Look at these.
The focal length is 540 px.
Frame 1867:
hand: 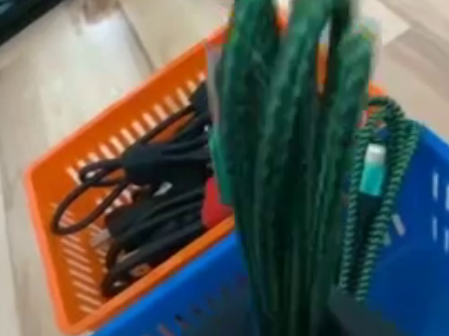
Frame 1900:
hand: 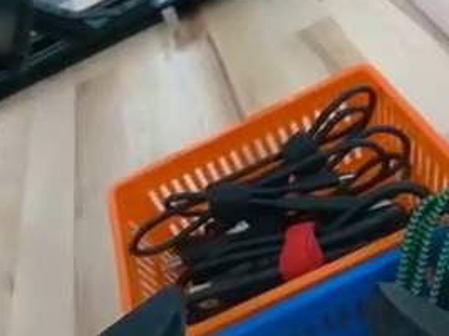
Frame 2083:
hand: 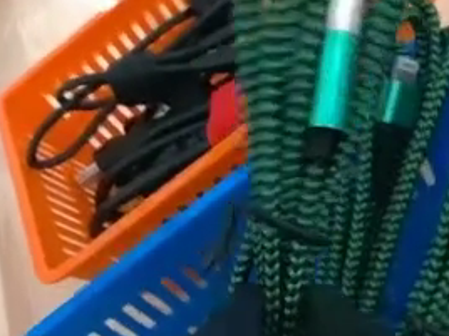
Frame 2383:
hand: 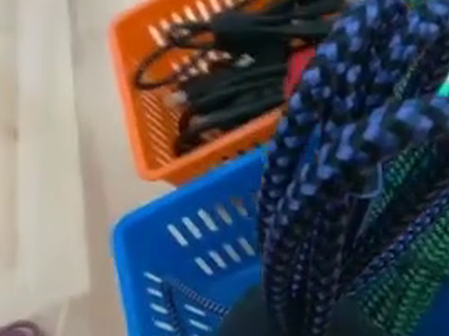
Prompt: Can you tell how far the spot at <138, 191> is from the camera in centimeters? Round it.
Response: Approximately 30 cm.

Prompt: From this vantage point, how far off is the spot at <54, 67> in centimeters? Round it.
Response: The spot at <54, 67> sits about 39 cm away.

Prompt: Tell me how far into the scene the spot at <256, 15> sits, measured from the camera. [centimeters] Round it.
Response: 25 cm, roughly.

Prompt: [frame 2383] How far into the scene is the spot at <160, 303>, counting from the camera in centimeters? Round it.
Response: 20 cm or so.

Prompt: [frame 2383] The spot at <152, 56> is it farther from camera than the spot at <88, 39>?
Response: No.

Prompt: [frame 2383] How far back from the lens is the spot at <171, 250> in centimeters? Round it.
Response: Somewhere near 22 cm.

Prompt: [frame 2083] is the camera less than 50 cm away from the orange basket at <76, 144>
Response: Yes.

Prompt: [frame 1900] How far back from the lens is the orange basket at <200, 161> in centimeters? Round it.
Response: Roughly 29 cm.

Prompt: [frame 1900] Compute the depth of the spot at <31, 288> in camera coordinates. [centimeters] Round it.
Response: Roughly 35 cm from the viewpoint.

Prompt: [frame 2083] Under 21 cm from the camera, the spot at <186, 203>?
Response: Yes.

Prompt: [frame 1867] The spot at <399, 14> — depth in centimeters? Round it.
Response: Its depth is about 32 cm.

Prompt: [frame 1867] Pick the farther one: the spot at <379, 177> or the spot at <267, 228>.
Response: The spot at <379, 177>, by depth.

